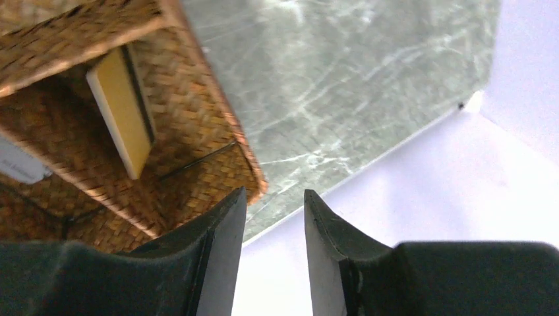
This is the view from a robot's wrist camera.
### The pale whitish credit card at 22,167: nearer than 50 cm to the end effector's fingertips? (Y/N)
Y

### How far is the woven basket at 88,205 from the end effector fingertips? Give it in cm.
21.8 cm

